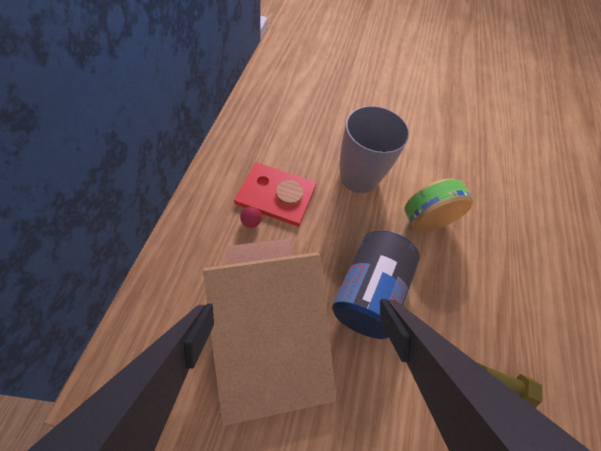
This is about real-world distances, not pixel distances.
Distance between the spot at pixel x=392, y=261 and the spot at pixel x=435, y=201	10.8 cm
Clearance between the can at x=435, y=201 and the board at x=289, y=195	13.1 cm
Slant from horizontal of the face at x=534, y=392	0°
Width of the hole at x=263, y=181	1.8 cm
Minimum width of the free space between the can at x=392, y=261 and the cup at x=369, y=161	8.6 cm
